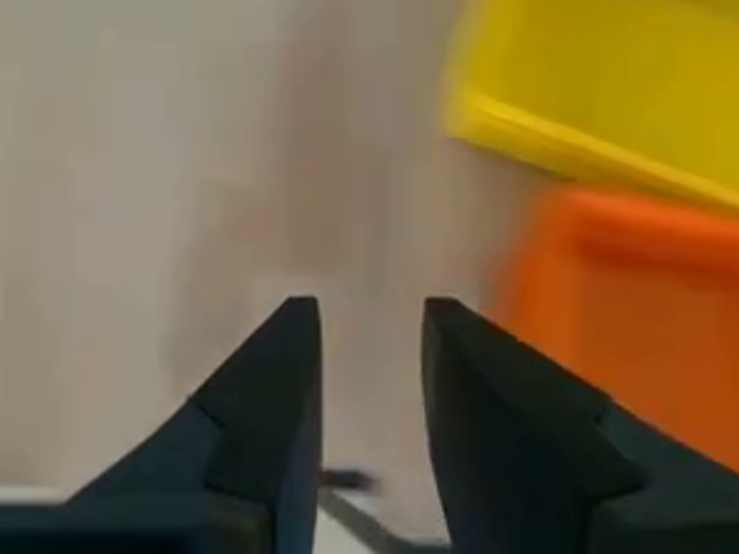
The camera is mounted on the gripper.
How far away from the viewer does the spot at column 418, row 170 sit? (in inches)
~19 in
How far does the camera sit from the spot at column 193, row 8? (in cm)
~46 cm
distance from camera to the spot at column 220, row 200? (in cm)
~45 cm
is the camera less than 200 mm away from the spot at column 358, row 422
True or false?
false
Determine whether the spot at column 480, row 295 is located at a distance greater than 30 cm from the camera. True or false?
true
